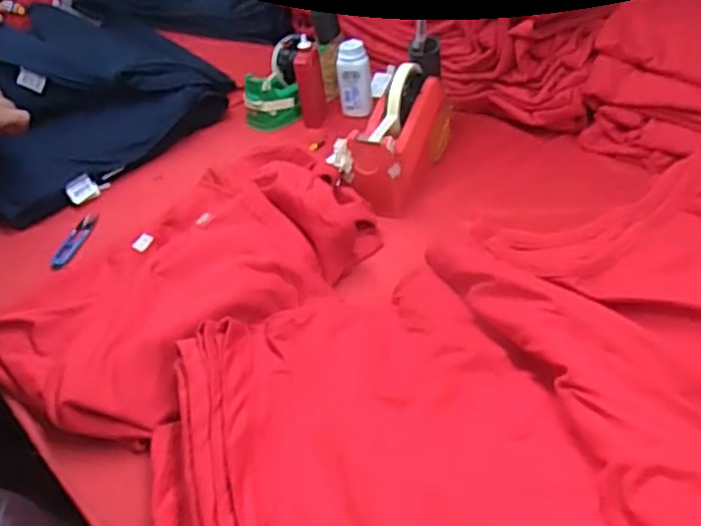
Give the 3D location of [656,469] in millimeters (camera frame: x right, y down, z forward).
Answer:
(200, 135, 454)

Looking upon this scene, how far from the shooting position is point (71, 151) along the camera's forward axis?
872 mm

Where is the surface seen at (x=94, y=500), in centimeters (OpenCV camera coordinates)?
(-20.4, 18.9, 53.3)

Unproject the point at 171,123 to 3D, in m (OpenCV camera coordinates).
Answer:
(-0.247, -0.193, 0.933)

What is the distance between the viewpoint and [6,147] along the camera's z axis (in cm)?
85.1

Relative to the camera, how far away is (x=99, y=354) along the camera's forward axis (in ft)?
1.943

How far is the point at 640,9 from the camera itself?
2.617 feet

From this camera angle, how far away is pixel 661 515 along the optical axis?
44.4cm

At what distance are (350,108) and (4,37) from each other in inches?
19.39

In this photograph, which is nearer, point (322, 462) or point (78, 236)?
point (322, 462)

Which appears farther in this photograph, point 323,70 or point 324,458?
point 323,70

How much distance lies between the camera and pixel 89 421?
0.554 m

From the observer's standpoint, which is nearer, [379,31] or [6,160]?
[6,160]

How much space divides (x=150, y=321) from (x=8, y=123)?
364mm

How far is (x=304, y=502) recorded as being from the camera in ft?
1.576

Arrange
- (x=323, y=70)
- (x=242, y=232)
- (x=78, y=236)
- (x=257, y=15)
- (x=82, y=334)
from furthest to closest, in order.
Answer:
(x=257, y=15) > (x=323, y=70) > (x=78, y=236) > (x=242, y=232) > (x=82, y=334)

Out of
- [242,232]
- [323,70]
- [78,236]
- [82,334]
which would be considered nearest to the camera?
[82,334]

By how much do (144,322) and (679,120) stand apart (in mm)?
608

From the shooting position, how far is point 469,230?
2.145 ft

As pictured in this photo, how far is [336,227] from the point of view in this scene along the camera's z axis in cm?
68.4

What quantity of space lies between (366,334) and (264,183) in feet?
0.780

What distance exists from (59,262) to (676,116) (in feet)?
2.321

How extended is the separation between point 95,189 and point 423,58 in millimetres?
451
